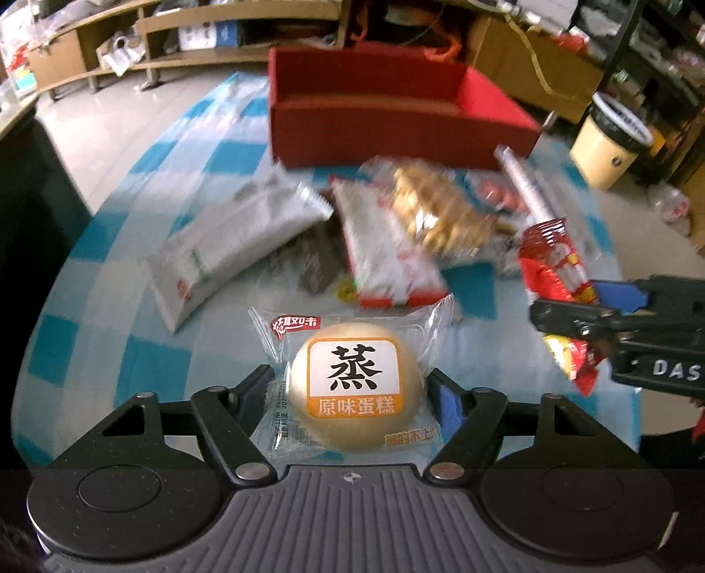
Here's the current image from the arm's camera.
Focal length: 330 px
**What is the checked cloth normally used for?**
Covering a table

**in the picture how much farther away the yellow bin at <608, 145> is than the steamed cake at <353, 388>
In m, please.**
0.598 m

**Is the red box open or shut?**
Open

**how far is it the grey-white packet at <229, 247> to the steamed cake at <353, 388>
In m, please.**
0.143 m

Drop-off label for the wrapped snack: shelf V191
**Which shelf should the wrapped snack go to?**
Shelf V191

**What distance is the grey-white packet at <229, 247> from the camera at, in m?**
0.212 m

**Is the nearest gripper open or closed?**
Open, around an item

